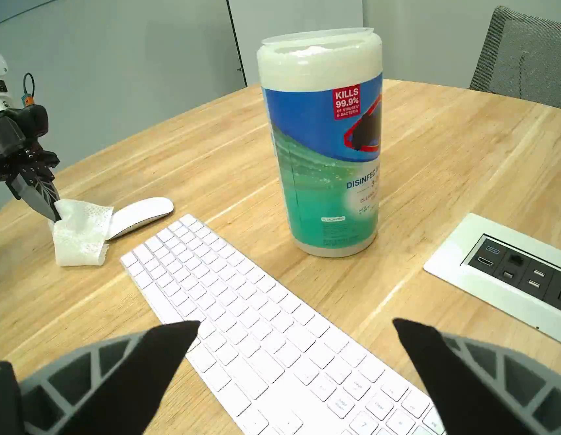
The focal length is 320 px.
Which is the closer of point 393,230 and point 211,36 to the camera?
point 393,230

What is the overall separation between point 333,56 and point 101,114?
1935 millimetres

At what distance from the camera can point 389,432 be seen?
0.199 meters

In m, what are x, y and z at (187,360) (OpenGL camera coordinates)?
(-0.086, -0.130, -0.280)

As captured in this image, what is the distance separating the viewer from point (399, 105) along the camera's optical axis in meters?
0.683

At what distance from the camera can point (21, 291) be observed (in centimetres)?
40.1

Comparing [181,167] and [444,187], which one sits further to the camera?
[181,167]

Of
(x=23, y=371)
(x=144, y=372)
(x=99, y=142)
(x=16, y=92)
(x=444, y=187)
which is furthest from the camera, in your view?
(x=99, y=142)

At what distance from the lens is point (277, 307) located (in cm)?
30.4

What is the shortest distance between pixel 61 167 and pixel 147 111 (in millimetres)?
602

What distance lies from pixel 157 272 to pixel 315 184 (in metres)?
0.220

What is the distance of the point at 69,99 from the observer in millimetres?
1639

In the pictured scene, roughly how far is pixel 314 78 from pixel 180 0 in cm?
204.2

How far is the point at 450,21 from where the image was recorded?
2.063 metres

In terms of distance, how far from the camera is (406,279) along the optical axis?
314 mm

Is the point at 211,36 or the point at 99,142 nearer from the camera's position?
the point at 99,142

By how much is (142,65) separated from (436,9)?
202.2cm

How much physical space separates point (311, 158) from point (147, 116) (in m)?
1.953

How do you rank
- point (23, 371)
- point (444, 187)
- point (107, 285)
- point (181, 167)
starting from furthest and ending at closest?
1. point (181, 167)
2. point (444, 187)
3. point (107, 285)
4. point (23, 371)

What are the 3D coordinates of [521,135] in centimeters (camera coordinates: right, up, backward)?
(42.9, 15.1, -51.2)

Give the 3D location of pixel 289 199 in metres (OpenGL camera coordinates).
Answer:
(0.009, 0.020, -0.328)

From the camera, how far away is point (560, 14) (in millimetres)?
1503

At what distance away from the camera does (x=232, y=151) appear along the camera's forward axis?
2.051 feet
